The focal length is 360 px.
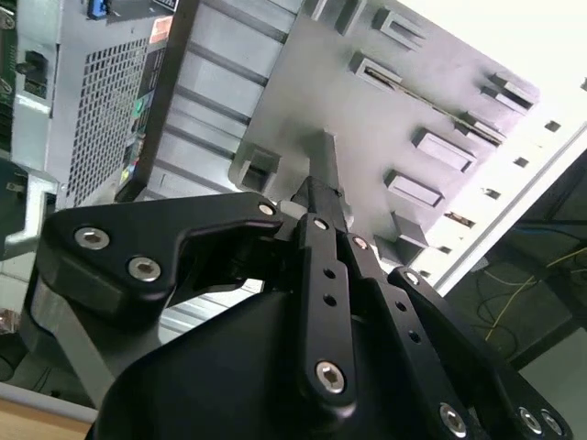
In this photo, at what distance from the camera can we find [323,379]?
6.4cm

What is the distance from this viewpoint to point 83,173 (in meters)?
0.240

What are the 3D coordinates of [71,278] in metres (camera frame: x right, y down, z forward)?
(-0.042, 0.012, 0.068)

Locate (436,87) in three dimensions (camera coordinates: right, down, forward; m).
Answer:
(0.124, -0.112, 0.311)

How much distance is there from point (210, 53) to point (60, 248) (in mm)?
285

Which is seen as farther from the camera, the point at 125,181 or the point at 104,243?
the point at 125,181

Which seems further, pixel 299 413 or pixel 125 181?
pixel 125 181

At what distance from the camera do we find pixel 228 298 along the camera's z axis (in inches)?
18.18

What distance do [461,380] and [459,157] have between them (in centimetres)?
27.8

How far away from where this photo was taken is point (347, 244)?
12.4cm

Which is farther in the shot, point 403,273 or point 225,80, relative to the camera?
point 225,80

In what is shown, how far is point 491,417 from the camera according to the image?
0.276ft

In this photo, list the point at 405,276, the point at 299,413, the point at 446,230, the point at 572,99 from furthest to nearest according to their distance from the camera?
the point at 446,230 > the point at 572,99 > the point at 405,276 > the point at 299,413

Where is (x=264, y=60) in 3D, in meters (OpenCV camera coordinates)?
(-0.024, -0.135, 0.311)

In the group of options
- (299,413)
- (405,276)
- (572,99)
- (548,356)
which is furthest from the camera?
(548,356)

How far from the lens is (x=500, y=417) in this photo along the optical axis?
0.082 metres

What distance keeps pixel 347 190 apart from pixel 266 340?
0.303 meters

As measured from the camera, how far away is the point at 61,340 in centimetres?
7.3

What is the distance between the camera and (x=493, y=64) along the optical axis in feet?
0.985

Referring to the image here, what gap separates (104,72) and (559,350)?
205.3cm

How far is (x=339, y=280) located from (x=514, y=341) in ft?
6.461

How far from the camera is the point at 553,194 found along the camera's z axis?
47.22 inches

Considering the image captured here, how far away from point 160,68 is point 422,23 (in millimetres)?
217
